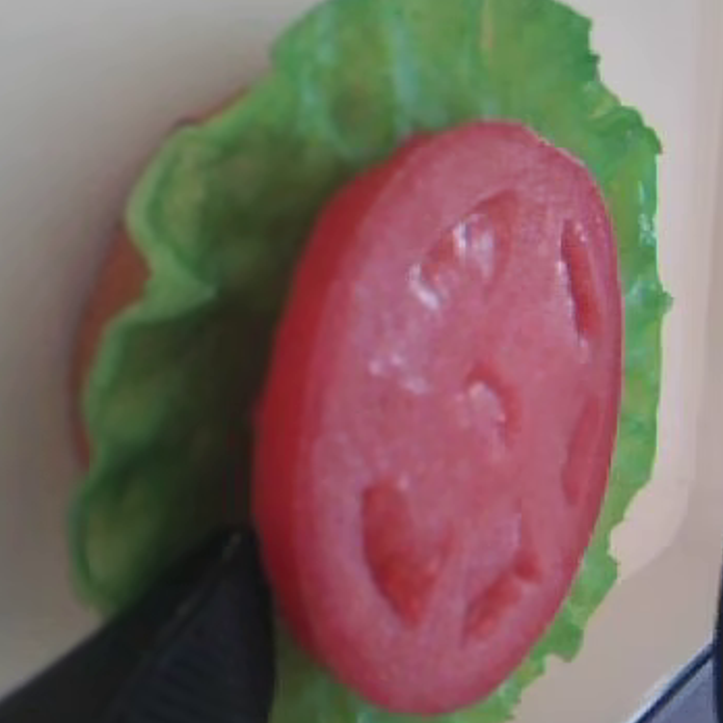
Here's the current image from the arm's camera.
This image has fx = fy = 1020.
Q1. How big is the gap between the gripper tips and the tomato slice?
A1. 21mm

